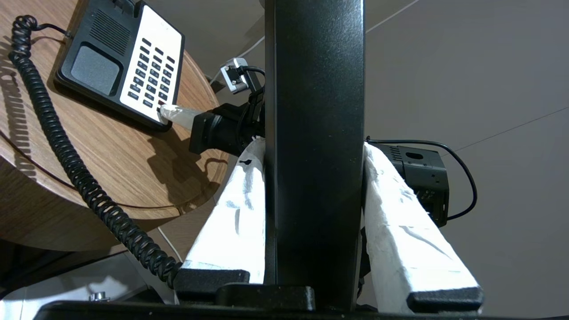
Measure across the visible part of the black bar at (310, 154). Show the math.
Actual span ≈ 3.7 cm
Opposite edges: (266, 154), (362, 154)
Span in pixels = 362 - 266 = 96 px
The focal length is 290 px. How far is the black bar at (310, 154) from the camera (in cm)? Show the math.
Distance from the camera = focal length * actual span / span in pixels = 290 * 3.7 / 96 = 11.2 cm
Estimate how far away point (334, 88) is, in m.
0.107
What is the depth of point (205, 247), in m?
0.080
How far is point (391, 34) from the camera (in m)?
1.049
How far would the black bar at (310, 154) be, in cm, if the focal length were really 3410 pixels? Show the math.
Distance from the camera = focal length * actual span / span in pixels = 3410 * 3.7 / 96 = 131.4 cm
